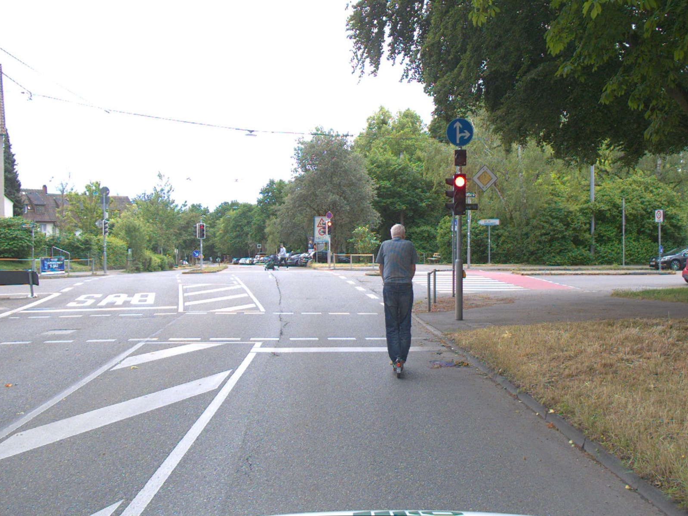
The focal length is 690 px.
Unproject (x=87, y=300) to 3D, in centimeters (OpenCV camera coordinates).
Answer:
(-788, 124, 2170)

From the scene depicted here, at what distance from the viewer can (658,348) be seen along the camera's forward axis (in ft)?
26.0

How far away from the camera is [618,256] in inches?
1792

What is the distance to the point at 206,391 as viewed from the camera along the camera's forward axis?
25.7 feet

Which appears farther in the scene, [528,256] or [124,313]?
[528,256]

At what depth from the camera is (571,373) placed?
7380 mm

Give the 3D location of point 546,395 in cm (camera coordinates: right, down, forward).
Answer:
(204, 132, 693)

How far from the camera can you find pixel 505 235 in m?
46.5

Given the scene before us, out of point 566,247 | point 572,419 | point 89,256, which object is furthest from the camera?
point 89,256

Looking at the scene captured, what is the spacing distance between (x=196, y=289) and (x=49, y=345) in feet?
45.7

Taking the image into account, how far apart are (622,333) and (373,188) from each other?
49629 millimetres

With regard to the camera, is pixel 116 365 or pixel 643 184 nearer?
pixel 116 365

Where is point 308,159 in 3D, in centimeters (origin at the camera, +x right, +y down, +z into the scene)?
(-288, -762, 5667)

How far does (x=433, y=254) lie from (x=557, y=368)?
5527cm

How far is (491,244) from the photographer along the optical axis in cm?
4637

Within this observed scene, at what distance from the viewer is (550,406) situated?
22.2ft

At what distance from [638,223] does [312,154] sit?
25.2 meters

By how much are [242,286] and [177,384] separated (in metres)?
18.3

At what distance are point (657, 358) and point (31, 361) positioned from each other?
27.6 ft

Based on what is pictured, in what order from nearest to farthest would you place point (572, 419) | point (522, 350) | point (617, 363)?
point (572, 419) < point (617, 363) < point (522, 350)

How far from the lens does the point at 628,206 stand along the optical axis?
148 feet

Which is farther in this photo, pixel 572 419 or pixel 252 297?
pixel 252 297

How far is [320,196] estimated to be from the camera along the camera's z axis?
180 ft
